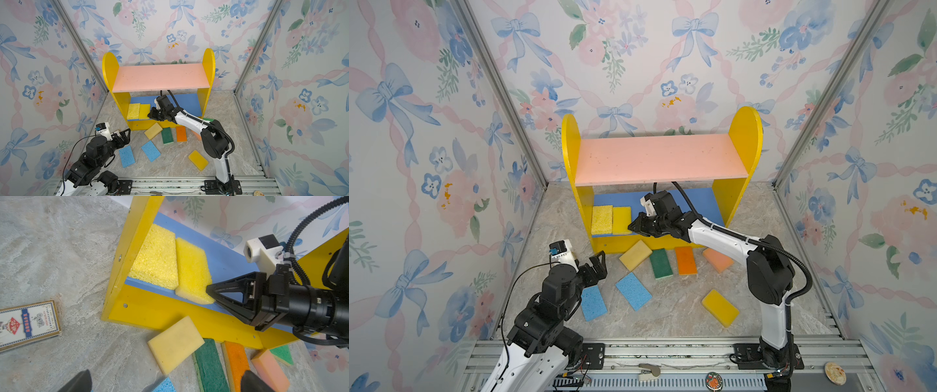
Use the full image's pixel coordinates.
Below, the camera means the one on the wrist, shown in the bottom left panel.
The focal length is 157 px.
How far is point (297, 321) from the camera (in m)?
0.212
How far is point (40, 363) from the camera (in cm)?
23.9
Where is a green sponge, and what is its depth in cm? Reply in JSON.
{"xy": [281, 354], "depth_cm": 52.3}
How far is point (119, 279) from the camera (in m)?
0.216
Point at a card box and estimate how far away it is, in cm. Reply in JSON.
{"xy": [20, 326], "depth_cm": 23.6}
